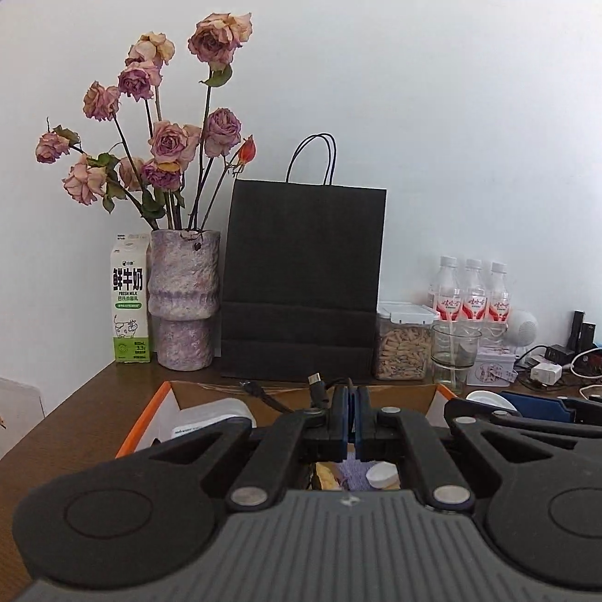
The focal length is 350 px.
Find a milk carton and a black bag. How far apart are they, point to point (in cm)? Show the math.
Milk carton: pixel (128, 258), depth ≈ 50.6 cm
Black bag: pixel (298, 310), depth ≈ 55.0 cm
Offset across the image ≈ 31.5 cm
Depth offset = 55.0 - 50.6 = 4.4 cm
Straight-line distance = √(offset across the image² + depth offset²) = √(31.5² + 4.4²) = 31.8 cm
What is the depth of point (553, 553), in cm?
3.8
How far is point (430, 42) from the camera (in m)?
0.586
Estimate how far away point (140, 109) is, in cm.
52.7
